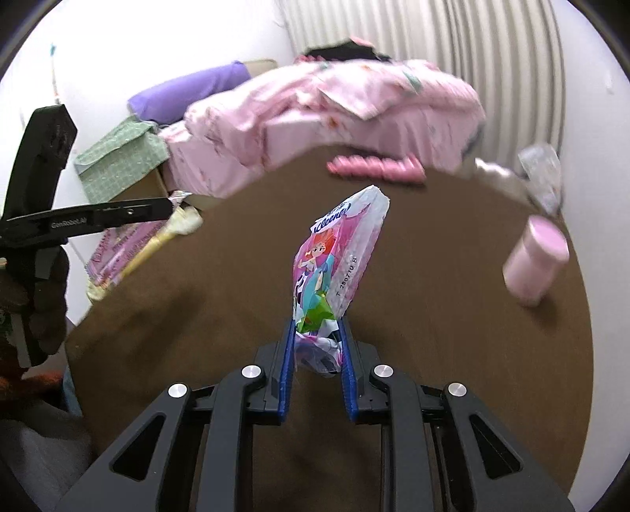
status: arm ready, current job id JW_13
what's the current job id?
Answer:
JW_13
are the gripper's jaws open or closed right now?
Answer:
closed around an item
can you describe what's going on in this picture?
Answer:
a gripper is holding a colorful plastic-wrapped pack above a brown tabletop, with a pink twisted object and a pink cylinder also on the table. behind it is a bed with pink bedding and a purple pillow or roll, in front of a pale curtain. part of another black device and a dark gloved hand show on the left.
Who's farther from the camera here, the spot at 432,195 or the Kleenex tissue pack at 335,260?
Answer:
The more distant is the spot at 432,195.
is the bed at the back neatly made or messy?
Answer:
messy, with rumpled bedding
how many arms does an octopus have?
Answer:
eight
